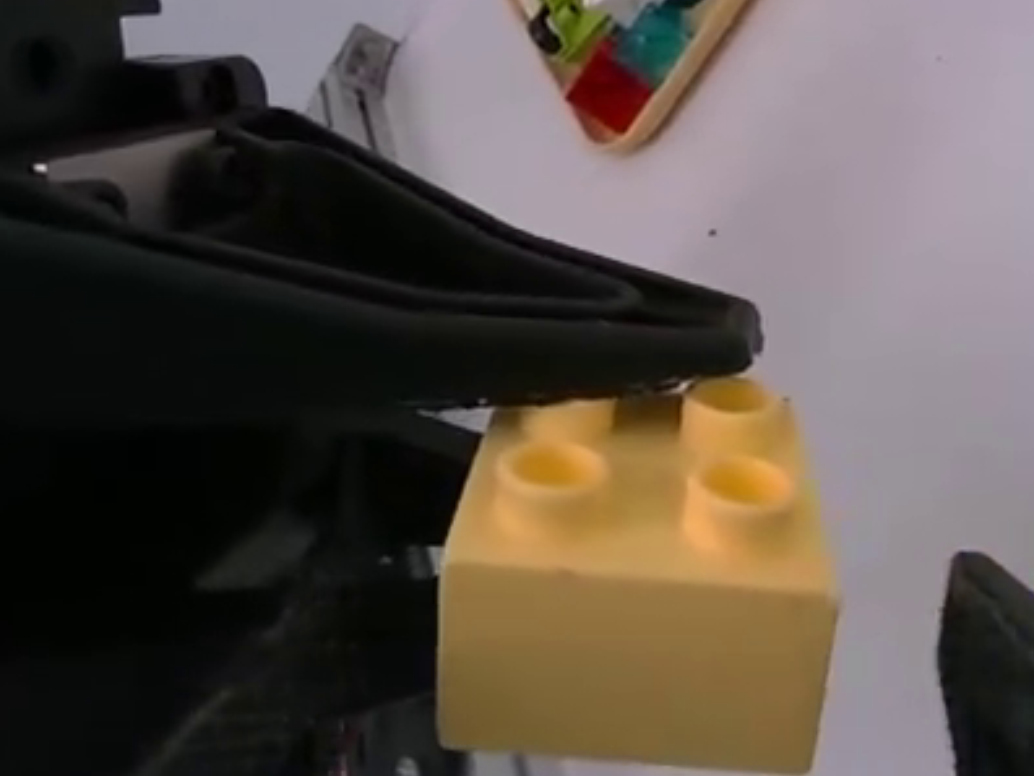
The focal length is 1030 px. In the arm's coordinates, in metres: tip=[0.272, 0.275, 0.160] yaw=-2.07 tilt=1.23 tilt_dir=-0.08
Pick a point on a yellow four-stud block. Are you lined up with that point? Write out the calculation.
Yellow four-stud block: pixel (634, 667)
Where the gripper would land if it went straight down: (643, 615)
Error right in the picture ≈ 0.007 m
Error up in the picture ≈ -0.006 m
Picture right, in the arm's axes = (cos(yaw), sin(yaw)) = (cos(-2.07), sin(-2.07)) = (-0.479, -0.878)
Picture up, in the arm's axes = (-sin(yaw), cos(yaw)) = (0.878, -0.479)
Move = error right × picture right + error up × picture up = 0.007 × (-0.479, -0.878) + (-0.006) × (0.878, -0.479) = (-0.009, -0.003) m
Target = tip + move = (0.272, 0.275) + (-0.009, -0.003) = (0.263, 0.272) m
Distance to move = √((-0.009)² + (-0.003)²) = 0.009 m
Lined up (within 0.02 m)? 0.009 < 0.02, so yes
